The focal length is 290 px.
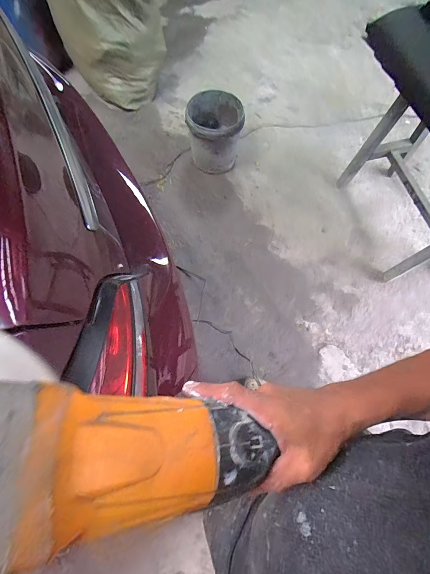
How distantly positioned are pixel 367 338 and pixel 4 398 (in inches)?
58.34

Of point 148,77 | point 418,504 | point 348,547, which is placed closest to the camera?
point 418,504

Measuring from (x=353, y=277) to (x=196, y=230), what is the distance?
2.776ft

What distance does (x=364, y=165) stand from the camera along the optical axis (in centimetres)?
164.1

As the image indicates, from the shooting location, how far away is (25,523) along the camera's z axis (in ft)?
0.42

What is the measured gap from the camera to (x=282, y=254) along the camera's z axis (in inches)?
60.32

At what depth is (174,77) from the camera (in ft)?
6.07

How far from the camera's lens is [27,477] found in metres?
0.13

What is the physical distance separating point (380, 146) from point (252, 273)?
97.5cm

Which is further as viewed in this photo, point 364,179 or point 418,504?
point 364,179

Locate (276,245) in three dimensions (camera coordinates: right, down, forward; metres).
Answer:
(0.324, -0.221, 1.546)

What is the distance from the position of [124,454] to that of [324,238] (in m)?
1.57

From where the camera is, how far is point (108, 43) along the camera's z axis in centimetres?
144.1

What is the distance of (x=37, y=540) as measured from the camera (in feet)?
0.43

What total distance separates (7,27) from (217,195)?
1.09 metres

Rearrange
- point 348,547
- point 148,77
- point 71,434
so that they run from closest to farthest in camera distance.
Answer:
point 71,434, point 348,547, point 148,77

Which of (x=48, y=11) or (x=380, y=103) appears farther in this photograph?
(x=380, y=103)

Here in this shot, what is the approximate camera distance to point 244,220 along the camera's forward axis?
5.309 ft

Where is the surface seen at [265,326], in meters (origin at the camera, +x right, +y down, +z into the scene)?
(0.237, 0.182, 1.363)

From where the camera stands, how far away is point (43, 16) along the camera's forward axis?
1.47 m

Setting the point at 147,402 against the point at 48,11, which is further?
the point at 48,11

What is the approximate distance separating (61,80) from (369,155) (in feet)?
4.85

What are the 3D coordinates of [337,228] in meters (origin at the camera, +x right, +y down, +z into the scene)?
(0.661, -0.316, 1.580)
